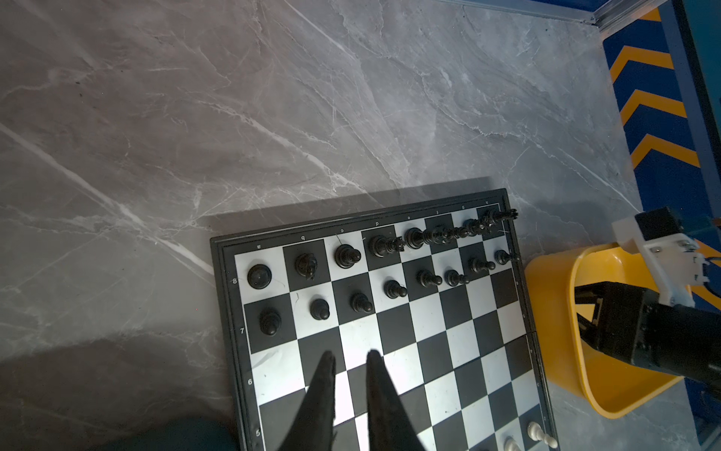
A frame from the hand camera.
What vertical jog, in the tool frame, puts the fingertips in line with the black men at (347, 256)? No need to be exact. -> 3 cm down
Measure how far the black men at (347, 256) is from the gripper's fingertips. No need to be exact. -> around 11 cm
